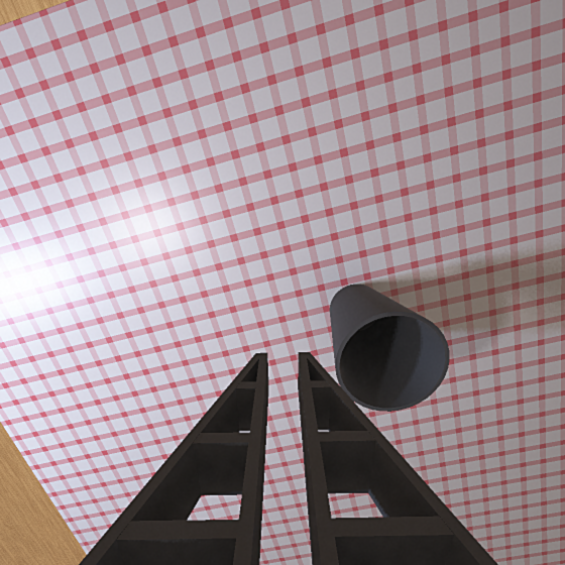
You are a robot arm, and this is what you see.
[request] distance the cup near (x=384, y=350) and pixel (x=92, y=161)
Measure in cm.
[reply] 33 centimetres
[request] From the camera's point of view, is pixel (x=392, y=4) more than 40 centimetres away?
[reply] no
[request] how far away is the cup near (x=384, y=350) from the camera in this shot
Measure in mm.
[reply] 258 millimetres
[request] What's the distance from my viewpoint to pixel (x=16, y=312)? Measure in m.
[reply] 0.30 metres
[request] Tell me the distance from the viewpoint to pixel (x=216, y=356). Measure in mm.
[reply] 315 millimetres
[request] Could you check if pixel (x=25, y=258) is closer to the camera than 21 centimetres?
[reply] no
